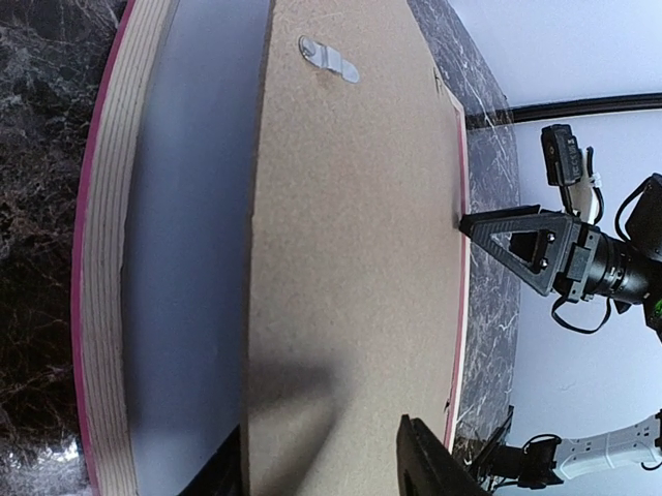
Q: What's the spatial distance between the point at <145, 133> and the point at <319, 400> in m?
A: Roughly 0.114 m.
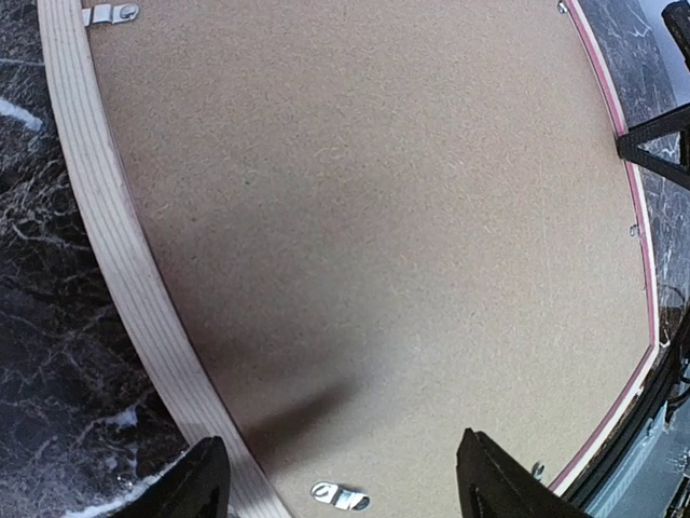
Q: What's the spatial distance between the point at <288, 161> and the point at <508, 50> in m?
A: Roughly 0.147 m.
